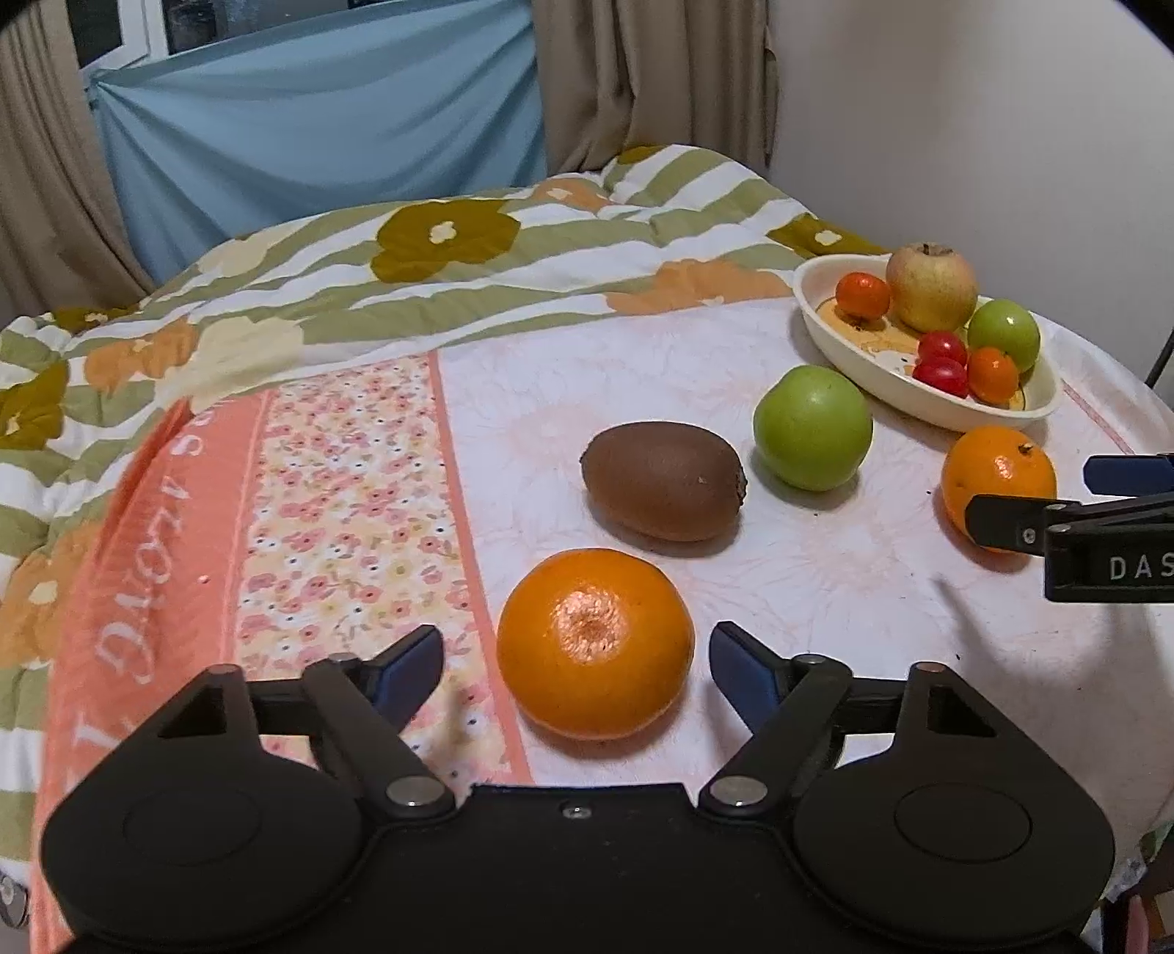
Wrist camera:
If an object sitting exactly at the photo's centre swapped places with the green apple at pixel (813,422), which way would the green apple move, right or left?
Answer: left
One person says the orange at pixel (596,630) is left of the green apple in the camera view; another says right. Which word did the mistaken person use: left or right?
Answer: right
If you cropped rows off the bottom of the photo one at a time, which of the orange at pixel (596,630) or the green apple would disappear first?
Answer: the orange
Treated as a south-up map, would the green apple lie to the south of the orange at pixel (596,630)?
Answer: yes
